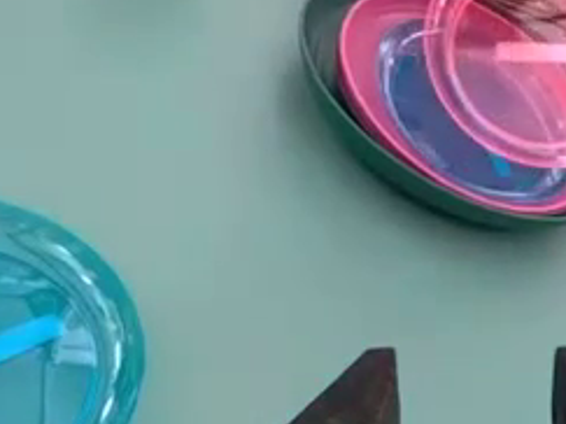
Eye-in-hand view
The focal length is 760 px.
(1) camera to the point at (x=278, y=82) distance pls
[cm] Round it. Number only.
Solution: 51
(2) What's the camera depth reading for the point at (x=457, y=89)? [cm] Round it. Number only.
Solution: 51
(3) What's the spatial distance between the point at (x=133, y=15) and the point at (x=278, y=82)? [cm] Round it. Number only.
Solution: 10
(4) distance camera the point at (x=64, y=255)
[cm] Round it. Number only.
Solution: 36
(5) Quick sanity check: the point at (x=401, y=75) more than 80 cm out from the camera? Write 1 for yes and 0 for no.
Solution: 0
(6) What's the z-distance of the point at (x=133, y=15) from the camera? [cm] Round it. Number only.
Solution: 50
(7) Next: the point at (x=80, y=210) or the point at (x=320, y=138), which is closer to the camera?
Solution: point at (x=80, y=210)
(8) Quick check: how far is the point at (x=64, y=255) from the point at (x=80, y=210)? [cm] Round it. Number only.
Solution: 3
